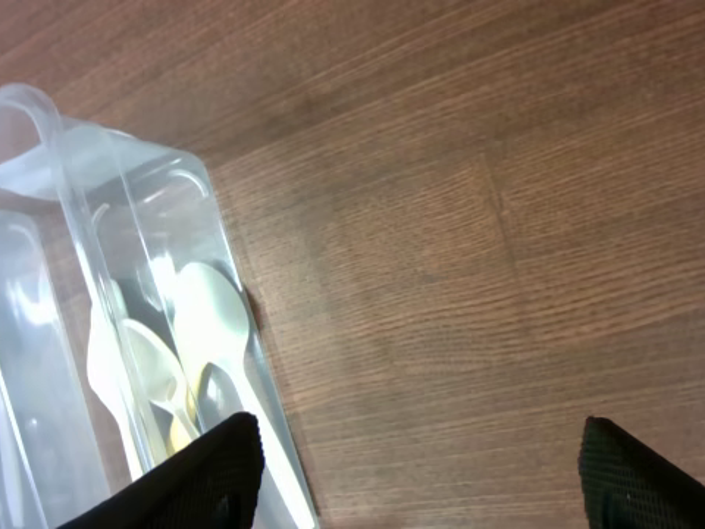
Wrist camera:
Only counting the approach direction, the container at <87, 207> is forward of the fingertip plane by 22 cm.
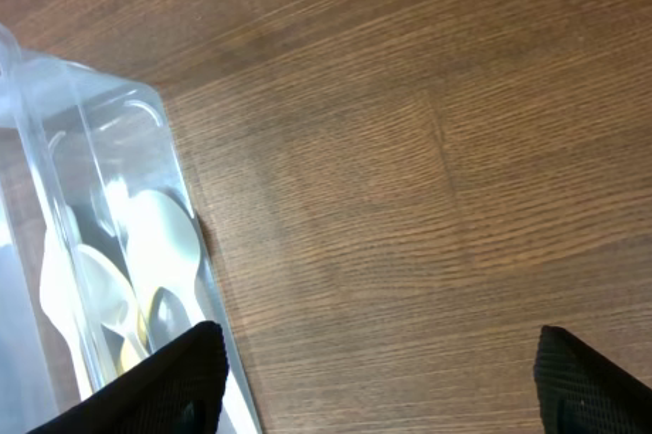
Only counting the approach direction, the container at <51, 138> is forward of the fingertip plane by 22 cm.
